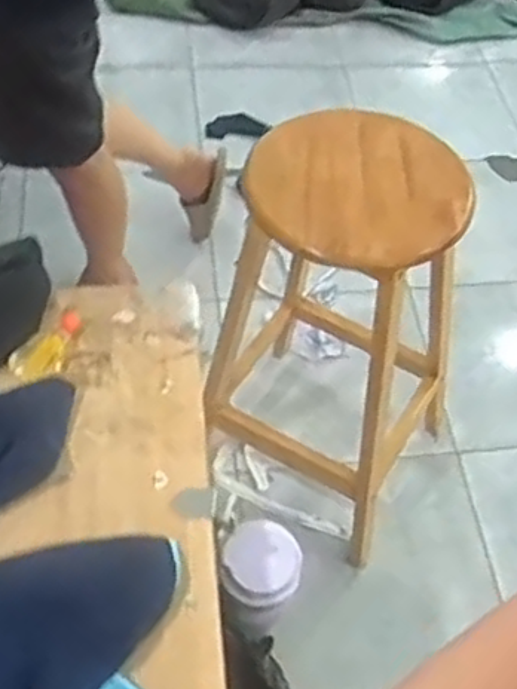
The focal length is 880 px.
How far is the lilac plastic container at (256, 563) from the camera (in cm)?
69.7
